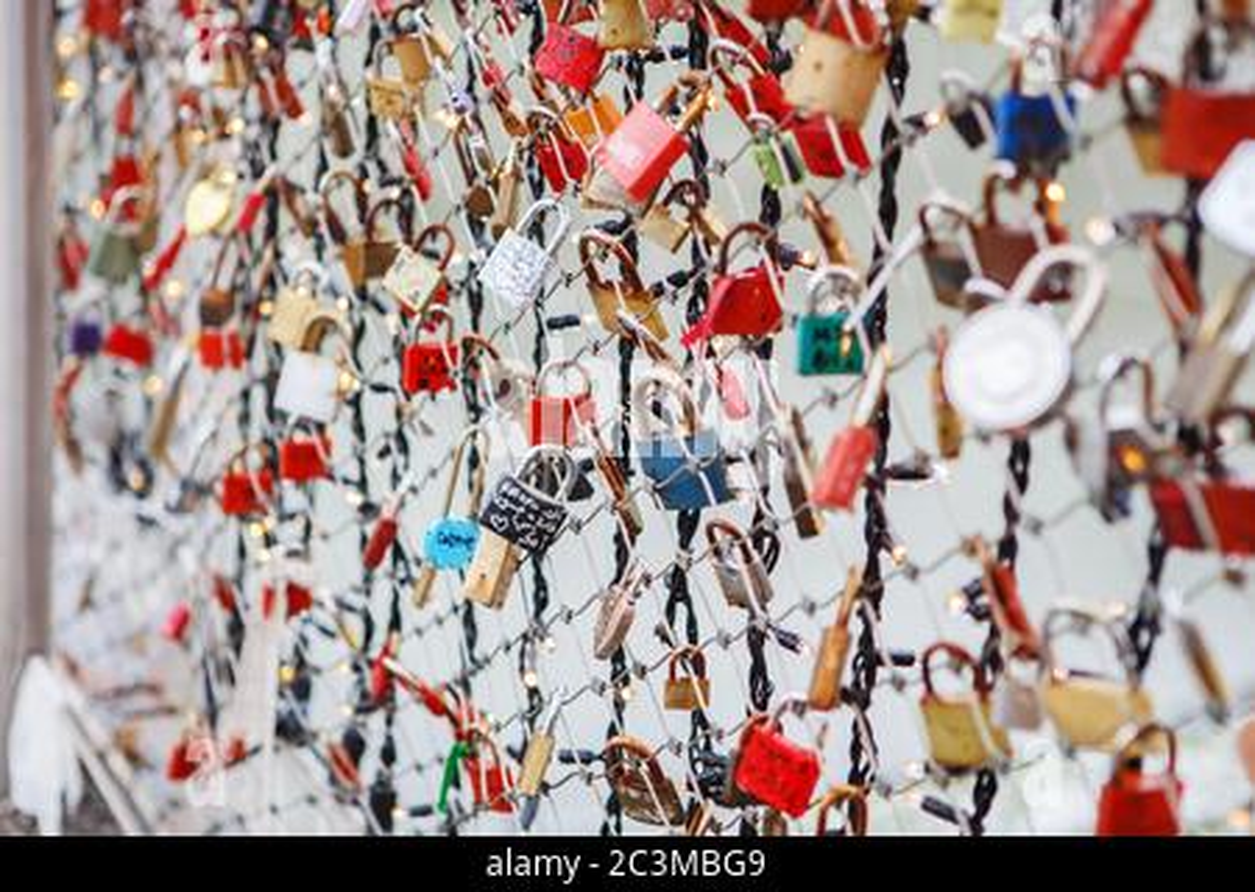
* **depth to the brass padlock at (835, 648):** 128 cm
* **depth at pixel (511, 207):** 150 cm
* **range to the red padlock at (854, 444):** 124 cm
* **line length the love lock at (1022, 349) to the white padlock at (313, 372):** 68 cm
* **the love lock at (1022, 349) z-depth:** 116 cm
